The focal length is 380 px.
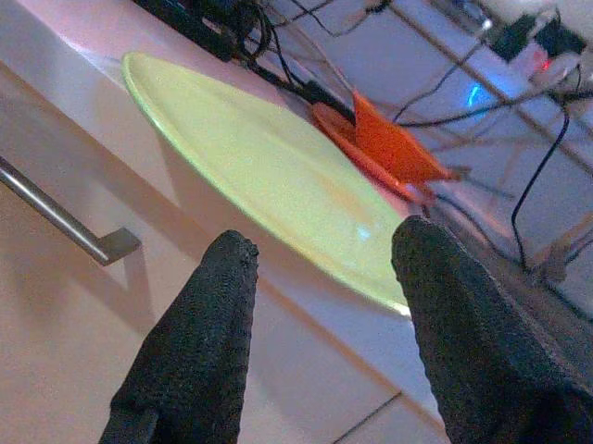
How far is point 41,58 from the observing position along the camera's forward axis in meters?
0.207

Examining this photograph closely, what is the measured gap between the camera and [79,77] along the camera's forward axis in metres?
0.206

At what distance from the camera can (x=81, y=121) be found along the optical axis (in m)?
0.212

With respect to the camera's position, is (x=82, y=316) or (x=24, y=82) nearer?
(x=24, y=82)

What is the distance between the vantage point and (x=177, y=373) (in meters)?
0.060

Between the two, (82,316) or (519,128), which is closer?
(82,316)

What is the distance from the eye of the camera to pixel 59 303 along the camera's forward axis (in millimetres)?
298

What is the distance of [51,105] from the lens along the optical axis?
22.0 centimetres

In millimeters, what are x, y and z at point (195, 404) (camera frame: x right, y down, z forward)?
(-16, 28, 57)

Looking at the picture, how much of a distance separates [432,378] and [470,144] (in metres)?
0.659

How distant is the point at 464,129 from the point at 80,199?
60.7 centimetres

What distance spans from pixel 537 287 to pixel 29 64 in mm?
750

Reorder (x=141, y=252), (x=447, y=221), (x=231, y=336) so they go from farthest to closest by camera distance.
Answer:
(x=447, y=221)
(x=141, y=252)
(x=231, y=336)

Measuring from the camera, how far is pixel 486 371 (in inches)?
2.41

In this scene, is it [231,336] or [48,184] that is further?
[48,184]

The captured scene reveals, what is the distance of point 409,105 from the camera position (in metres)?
0.654

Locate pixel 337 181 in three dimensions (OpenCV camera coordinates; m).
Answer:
(0.031, -0.033, 0.301)

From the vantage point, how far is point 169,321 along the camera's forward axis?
0.070m

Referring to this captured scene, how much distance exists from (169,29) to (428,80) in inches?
16.79

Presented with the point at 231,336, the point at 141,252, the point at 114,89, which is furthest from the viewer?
the point at 141,252

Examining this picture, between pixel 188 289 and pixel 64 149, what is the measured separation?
204mm

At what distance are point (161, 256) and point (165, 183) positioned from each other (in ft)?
0.191

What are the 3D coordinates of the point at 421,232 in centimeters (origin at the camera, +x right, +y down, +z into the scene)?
(3.1, 0.2, 9.6)
